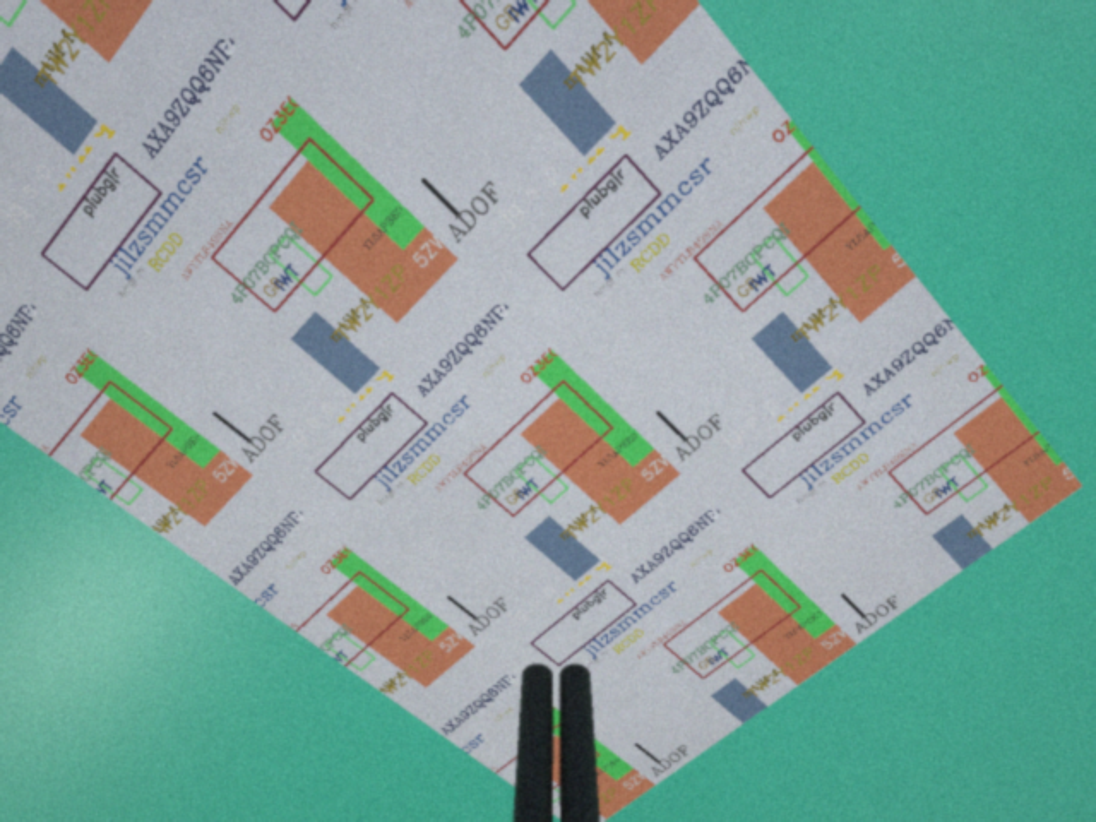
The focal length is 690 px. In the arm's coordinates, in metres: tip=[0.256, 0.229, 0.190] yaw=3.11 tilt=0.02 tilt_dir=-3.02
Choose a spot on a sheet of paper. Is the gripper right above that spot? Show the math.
Sheet of paper: at (490, 350)
Going straight down, the gripper lands at: (547, 399)
Gap right in the image: about -0.015 m
Gap up in the image: about 0.015 m
Image right, in the arm's axes = (cos(yaw), sin(yaw)) = (cos(3.11), sin(3.11)) = (-1.000, 0.032)
Image up, in the arm's axes = (-sin(yaw), cos(yaw)) = (-0.032, -1.000)
Move = gap right * image right + gap up * image up = -0.015 * (-1.000, 0.032) + 0.015 * (-0.032, -1.000) = (0.015, -0.015) m
Goal = tip + move = (0.256, 0.229) + (0.015, -0.015) = (0.271, 0.214) m
Length of the move = sqrt(0.015^2 + (-0.015)^2) = 0.021 m
Lined up (within 0.02 m)? 0.021 >= 0.02, so no
